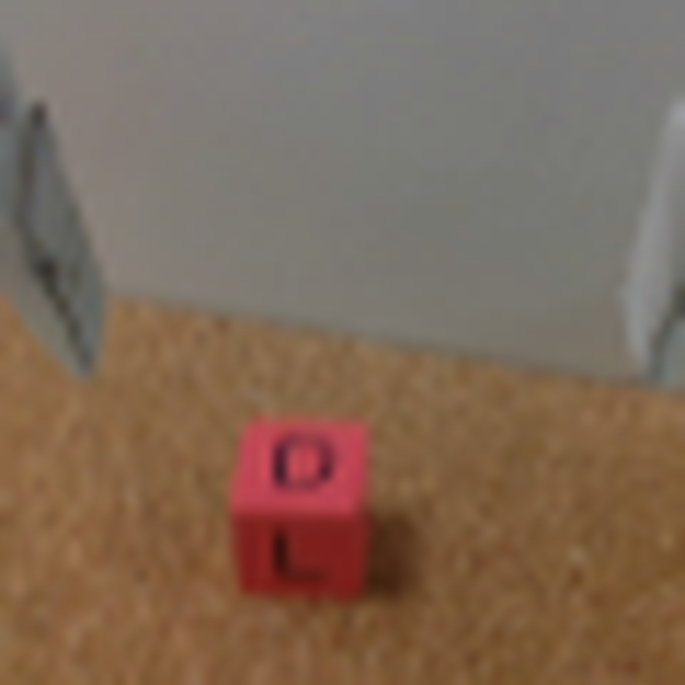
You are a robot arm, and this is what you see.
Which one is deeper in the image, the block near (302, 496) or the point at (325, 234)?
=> the point at (325, 234)
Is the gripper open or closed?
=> It's open.
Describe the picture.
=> A small red cube with dark letters on it sits on a speckled brown surface in front of a plain grey surface, with gripper fingers at the left and right edges.
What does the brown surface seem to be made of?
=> The brown surface looks like cork or a similar speckled material.
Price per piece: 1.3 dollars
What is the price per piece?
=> 1.3 dollars
